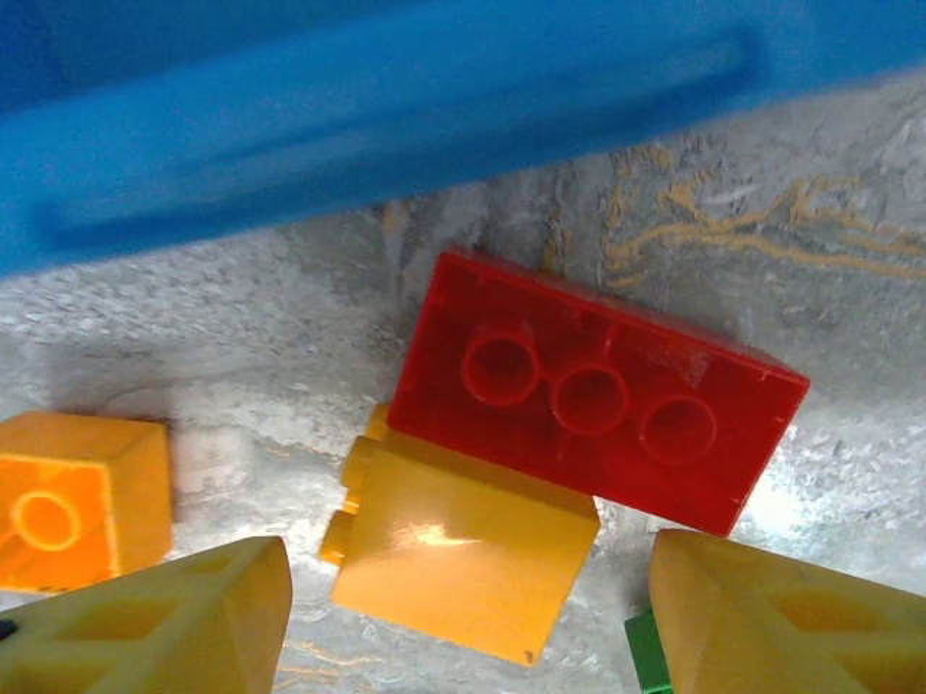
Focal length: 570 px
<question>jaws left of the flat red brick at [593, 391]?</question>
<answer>yes</answer>
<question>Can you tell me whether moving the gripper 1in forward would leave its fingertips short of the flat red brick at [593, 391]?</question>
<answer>no</answer>
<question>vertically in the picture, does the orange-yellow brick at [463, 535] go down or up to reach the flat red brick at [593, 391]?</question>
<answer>up</answer>
